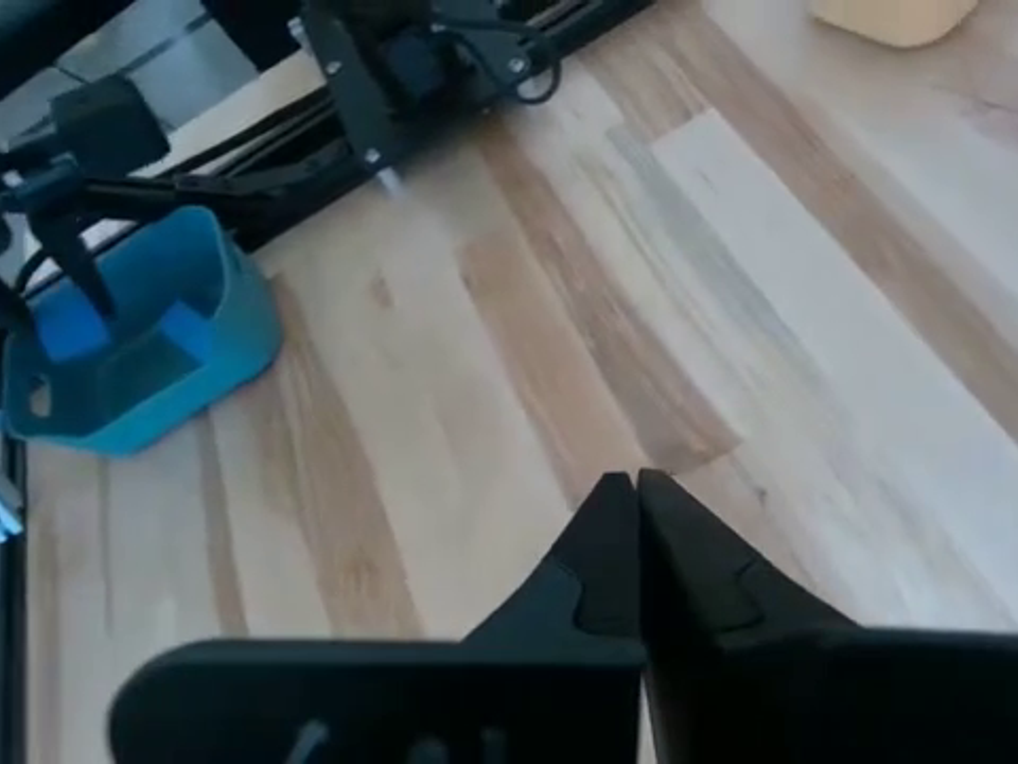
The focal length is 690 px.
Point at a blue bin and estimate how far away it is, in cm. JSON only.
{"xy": [134, 372], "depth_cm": 44.8}
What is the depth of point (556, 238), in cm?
39.2
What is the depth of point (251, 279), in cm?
41.7
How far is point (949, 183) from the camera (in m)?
0.329
